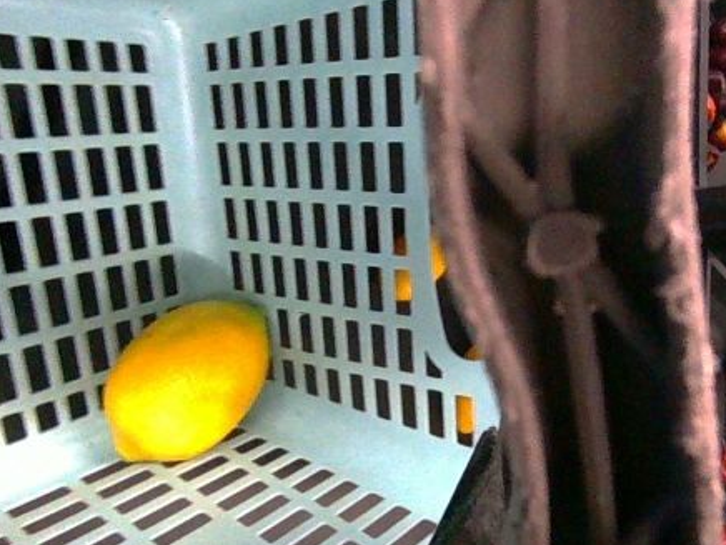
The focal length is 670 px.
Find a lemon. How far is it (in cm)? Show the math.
Pixel: (188, 379)
Edges: (107, 380), (265, 380)
Size in the image = 265 − 107 = 158 px
Physical size ≈ 7.0 cm
Depth = focal length × physical size ÷ size in the image = 670 × 7.0 ÷ 158 = 29.7 cm
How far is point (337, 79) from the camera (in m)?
0.28
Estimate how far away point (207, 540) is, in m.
0.26
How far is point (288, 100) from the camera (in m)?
0.30
